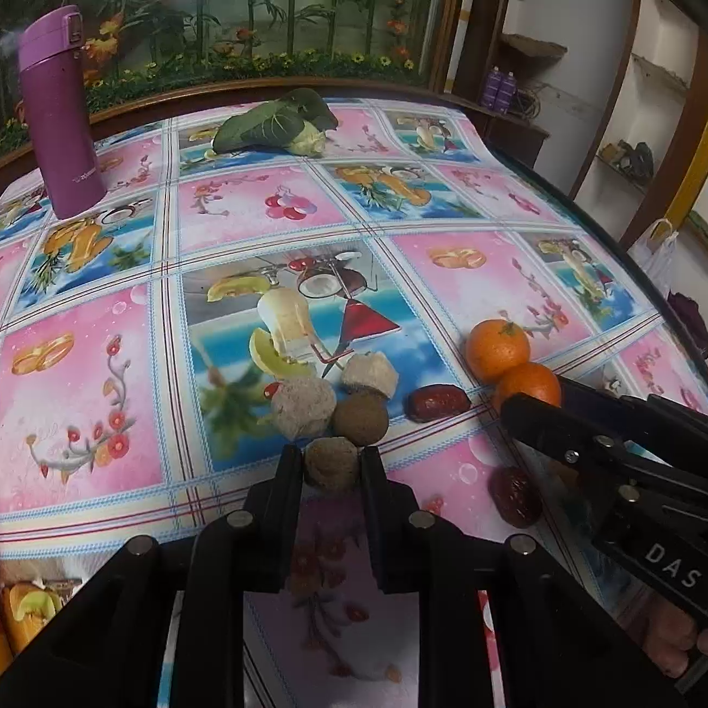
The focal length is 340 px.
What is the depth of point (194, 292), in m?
0.18
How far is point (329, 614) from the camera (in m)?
0.10
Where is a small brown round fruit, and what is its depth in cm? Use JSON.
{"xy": [330, 463], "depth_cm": 11.7}
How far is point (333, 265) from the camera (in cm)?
20.6
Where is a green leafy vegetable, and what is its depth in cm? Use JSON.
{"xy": [274, 122], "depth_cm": 28.6}
